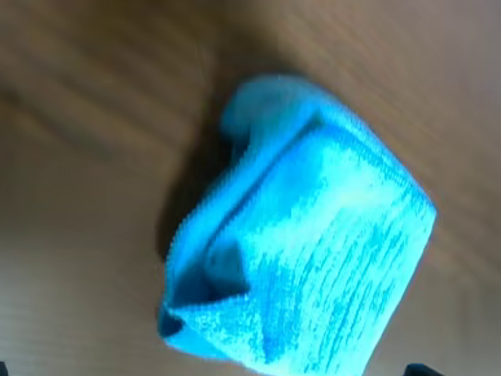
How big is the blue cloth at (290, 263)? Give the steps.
Actual size ≈ 12.3 cm
Edges: (250, 367), (351, 111)
Size in pixels = √((351 - 250)² + (367 - 111)²) = 275 px
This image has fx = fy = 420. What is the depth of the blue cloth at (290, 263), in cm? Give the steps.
Distance from the camera = focal length × actual size / size in pixels = 420 × 12.3 / 275 = 18.8 cm
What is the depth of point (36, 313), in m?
0.18
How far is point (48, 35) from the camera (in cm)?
16.1
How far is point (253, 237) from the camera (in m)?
0.19
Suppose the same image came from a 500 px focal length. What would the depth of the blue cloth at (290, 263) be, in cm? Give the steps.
Distance from the camera = focal length × actual size / size in pixels = 500 × 12.3 / 275 = 22.4 cm
